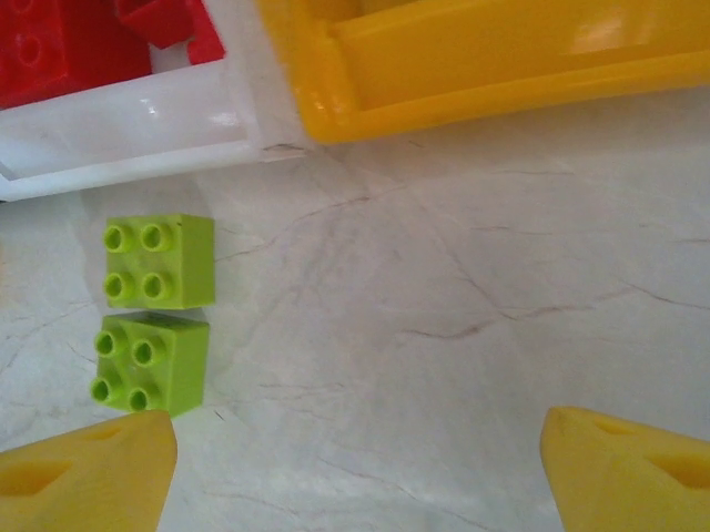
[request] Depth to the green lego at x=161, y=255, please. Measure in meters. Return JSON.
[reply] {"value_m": 0.144}
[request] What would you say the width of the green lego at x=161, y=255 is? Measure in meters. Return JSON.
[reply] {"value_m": 0.036}
